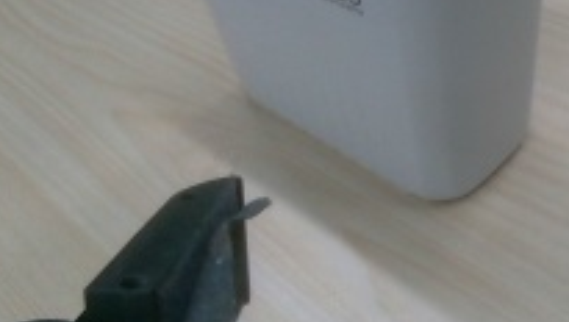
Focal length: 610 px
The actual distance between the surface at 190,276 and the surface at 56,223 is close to 23 centimeters.
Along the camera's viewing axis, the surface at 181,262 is 7 centimeters out.
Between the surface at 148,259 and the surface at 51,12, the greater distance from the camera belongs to the surface at 51,12.
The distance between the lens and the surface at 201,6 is 39 centimeters.
